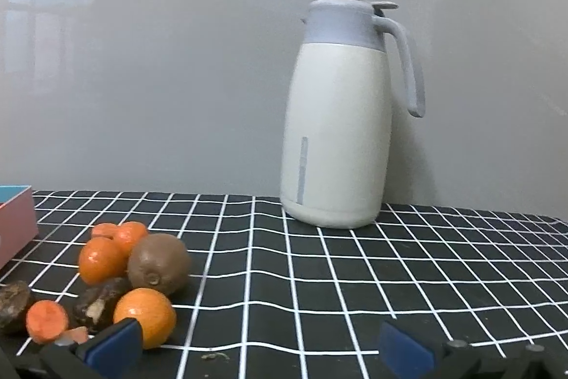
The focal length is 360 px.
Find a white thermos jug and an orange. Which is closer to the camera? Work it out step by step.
White thermos jug: pixel (338, 109), depth ≈ 37.0 cm
Orange: pixel (149, 306), depth ≈ 21.4 cm
Depths: 21.4 < 37.0
Answer: orange
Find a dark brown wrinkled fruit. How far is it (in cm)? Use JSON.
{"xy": [8, 306], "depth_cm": 20.9}
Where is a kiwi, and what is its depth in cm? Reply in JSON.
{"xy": [160, 260], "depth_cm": 26.5}
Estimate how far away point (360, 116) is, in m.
0.37
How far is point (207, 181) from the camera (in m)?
0.55
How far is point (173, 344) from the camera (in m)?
0.23
